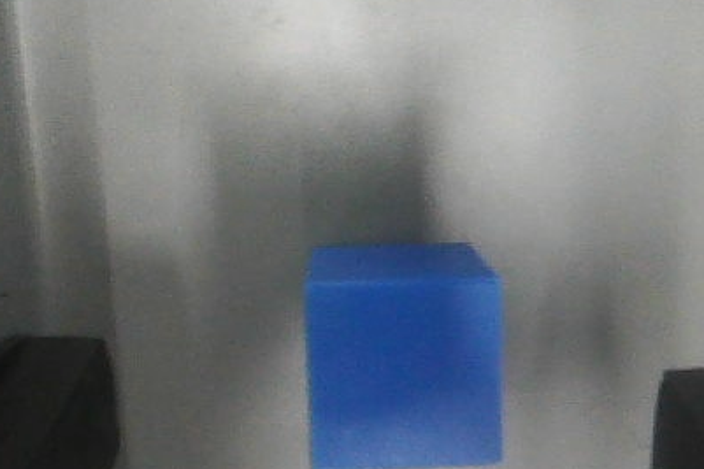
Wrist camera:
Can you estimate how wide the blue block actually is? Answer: Just about 34 mm.
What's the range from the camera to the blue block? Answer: Roughly 153 mm.
